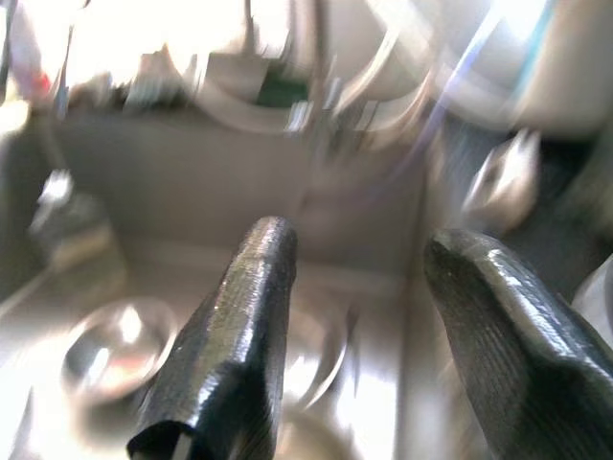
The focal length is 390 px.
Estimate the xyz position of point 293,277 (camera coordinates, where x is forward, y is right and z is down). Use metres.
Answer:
(0.083, -0.003, 0.011)

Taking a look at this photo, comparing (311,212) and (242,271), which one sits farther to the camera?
(311,212)

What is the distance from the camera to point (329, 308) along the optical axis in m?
0.448

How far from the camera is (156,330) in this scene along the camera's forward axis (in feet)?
1.478

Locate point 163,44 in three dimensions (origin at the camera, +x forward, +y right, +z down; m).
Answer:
(0.465, -0.178, -0.220)

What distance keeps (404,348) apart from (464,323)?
373 mm

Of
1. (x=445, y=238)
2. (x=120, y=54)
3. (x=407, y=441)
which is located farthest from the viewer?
(x=120, y=54)

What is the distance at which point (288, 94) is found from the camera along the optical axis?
43.1 centimetres

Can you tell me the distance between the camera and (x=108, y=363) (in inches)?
16.58

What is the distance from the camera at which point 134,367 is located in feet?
1.364

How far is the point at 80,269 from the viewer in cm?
51.5

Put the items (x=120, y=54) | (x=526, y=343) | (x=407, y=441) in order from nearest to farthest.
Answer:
1. (x=526, y=343)
2. (x=407, y=441)
3. (x=120, y=54)

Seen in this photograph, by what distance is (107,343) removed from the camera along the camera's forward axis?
44.1 cm

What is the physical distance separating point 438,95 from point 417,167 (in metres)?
0.083

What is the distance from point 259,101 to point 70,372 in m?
0.359

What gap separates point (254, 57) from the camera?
17.17 inches

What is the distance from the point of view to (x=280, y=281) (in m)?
0.071

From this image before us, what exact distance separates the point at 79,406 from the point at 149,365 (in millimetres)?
74

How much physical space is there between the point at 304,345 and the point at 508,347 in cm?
38.6

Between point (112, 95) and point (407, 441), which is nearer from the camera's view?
point (407, 441)

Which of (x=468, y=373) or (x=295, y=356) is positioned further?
(x=295, y=356)

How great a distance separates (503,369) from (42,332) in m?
0.558

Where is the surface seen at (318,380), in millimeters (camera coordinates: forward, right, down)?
(390, 10, 160)
